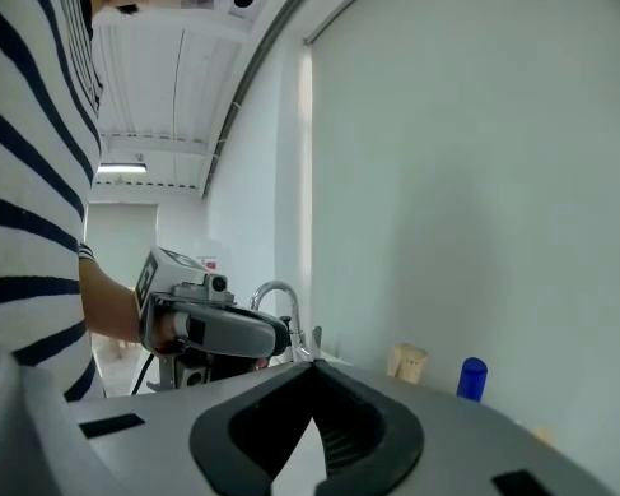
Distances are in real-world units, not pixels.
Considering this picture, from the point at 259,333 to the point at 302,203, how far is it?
75.7cm

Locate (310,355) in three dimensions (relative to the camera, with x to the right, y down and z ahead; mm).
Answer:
(-1, 268, 439)

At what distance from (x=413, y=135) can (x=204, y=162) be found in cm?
332.1

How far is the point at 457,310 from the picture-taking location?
361 millimetres

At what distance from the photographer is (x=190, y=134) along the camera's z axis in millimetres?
2238

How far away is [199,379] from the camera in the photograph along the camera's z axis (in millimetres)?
159

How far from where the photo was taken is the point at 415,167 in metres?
0.46

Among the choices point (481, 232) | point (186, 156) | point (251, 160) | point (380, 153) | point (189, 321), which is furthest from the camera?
point (186, 156)

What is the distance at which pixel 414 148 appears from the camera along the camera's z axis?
0.47 metres

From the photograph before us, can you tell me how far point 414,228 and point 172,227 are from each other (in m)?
4.66

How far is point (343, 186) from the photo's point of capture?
693 millimetres

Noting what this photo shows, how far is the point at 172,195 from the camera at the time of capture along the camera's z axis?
12.382 ft

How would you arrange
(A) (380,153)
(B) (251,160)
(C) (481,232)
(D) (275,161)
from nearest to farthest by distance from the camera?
(C) (481,232)
(A) (380,153)
(D) (275,161)
(B) (251,160)

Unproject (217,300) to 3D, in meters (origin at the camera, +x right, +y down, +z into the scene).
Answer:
(-0.107, 0.059, 0.203)

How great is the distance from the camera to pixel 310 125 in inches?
35.29

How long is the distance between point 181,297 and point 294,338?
0.39 metres

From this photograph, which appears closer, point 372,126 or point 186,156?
point 372,126

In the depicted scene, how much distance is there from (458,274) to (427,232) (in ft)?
0.42

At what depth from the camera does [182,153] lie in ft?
7.82

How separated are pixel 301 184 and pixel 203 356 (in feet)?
2.62

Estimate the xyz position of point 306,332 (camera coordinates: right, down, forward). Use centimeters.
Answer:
(-1.8, 36.5, 78.9)

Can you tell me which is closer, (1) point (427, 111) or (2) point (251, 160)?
(1) point (427, 111)

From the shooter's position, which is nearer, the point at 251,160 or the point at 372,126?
the point at 372,126
